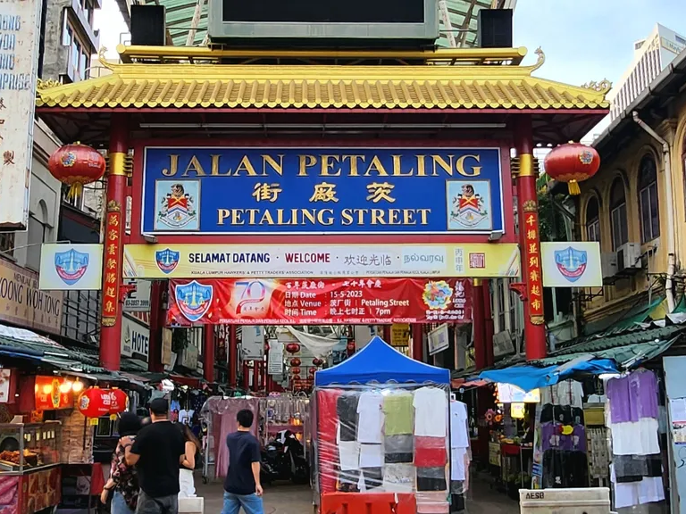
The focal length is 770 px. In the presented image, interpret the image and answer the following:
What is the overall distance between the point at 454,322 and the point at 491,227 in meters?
2.07

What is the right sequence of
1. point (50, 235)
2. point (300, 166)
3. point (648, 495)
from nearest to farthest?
1. point (648, 495)
2. point (300, 166)
3. point (50, 235)

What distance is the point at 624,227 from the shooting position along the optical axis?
19.5 metres

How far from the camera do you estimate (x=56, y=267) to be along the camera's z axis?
48.0ft

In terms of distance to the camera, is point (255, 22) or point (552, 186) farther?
point (552, 186)

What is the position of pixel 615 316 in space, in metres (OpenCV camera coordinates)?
(6.85, 1.49, 19.49)

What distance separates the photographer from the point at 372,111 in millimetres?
15028

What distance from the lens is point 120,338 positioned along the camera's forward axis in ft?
49.8

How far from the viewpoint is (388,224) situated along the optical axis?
51.0ft

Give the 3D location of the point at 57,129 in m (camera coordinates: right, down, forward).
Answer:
(-6.05, -2.70, 16.13)

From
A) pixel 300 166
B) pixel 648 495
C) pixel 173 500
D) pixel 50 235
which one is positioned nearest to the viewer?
pixel 173 500

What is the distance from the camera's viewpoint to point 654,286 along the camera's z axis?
1710cm

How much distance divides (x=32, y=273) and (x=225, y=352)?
84.2 feet

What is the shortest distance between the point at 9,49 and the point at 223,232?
5.47m

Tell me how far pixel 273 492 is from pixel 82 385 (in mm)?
5567

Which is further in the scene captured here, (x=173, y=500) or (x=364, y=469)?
(x=364, y=469)

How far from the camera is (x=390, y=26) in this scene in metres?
16.9

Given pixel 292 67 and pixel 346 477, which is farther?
pixel 292 67

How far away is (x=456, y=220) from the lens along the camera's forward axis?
15.6 m

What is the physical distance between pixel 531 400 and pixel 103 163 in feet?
30.7

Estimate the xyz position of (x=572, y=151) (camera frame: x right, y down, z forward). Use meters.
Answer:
(4.44, -2.05, 15.03)

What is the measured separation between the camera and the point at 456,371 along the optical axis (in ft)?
91.4

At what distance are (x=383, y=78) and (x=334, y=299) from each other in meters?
4.99
